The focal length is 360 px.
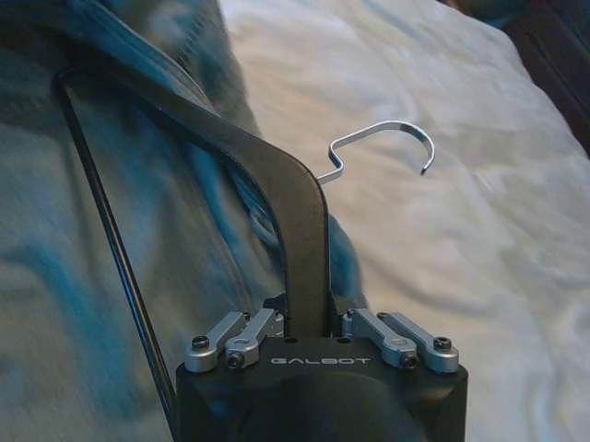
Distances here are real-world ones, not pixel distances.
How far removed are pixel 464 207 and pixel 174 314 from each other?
443mm

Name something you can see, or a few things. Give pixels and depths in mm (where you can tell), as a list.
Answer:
- hanger (295,203)
- denim (55,239): 244 mm

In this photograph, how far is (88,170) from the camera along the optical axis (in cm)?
25.9

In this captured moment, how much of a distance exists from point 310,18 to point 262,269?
42.1cm

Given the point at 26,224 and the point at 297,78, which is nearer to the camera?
the point at 26,224

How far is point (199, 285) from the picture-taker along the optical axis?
284mm

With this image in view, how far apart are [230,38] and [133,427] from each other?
42.9cm

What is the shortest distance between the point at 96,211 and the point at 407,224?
36.5cm

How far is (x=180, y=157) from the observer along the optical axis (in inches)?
12.71

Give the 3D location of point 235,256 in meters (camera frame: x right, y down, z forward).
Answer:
(-0.046, 0.028, 0.305)

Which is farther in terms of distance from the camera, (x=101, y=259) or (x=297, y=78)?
(x=297, y=78)

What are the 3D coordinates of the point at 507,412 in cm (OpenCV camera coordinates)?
(24.0, 21.0, 39.4)

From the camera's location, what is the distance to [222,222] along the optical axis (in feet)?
1.021

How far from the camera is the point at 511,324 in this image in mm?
459

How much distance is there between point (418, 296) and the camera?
1.388ft

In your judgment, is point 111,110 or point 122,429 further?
point 111,110

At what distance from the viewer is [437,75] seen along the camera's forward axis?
2.389ft

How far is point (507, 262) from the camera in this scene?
51.3 cm
